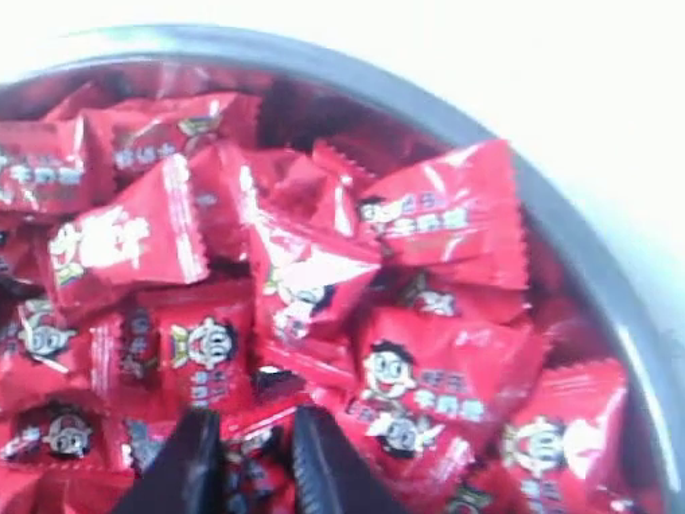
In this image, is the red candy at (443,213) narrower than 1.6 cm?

No

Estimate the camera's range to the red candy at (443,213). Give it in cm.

The red candy at (443,213) sits about 13.6 cm away.

